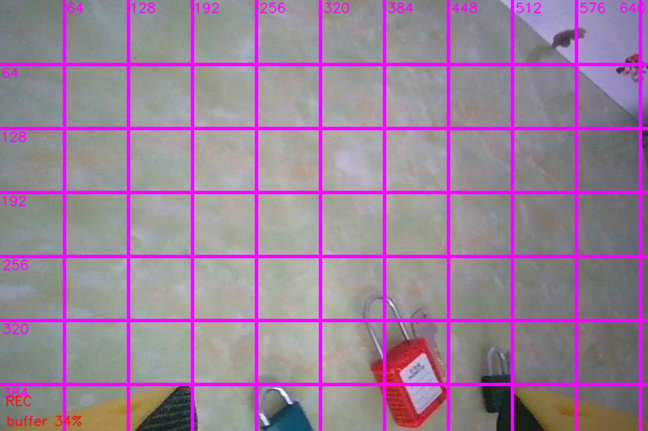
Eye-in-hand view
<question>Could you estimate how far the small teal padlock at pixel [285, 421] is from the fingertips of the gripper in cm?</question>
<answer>roughly 15.4 centimetres</answer>
